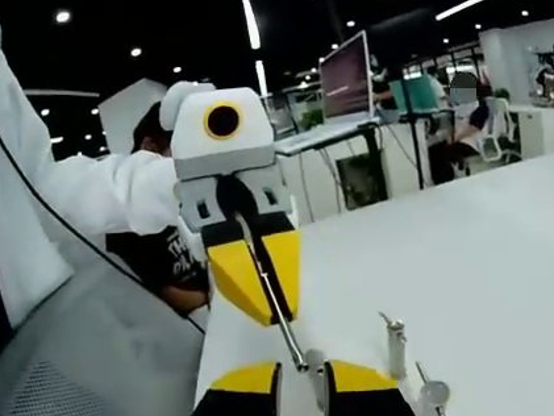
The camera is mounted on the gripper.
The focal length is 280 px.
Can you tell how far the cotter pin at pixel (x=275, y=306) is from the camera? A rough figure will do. About 5 inches.
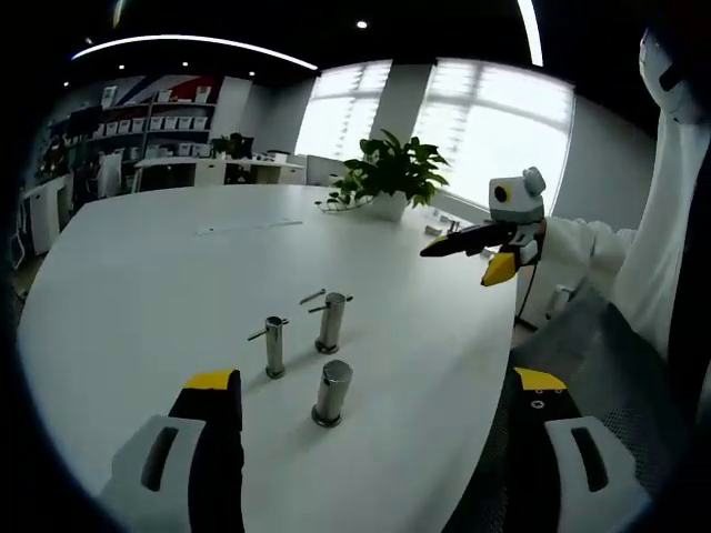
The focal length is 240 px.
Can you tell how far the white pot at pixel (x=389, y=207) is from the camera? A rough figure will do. About 35 inches.
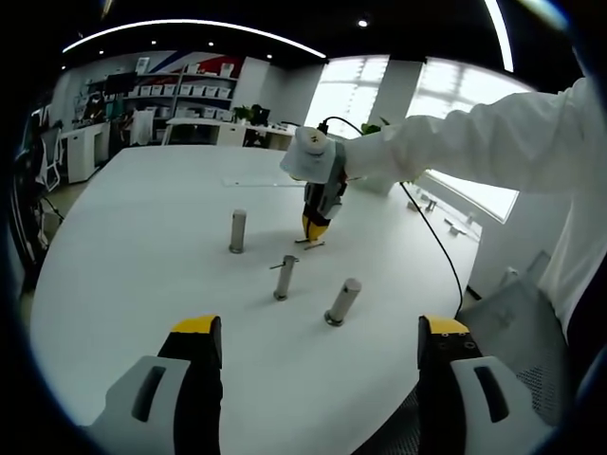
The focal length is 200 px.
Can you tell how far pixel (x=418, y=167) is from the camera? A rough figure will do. About 10 inches.
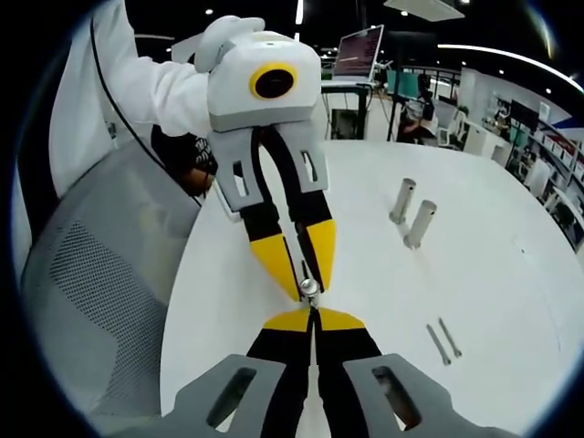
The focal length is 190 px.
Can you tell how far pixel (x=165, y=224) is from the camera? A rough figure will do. About 9 inches.
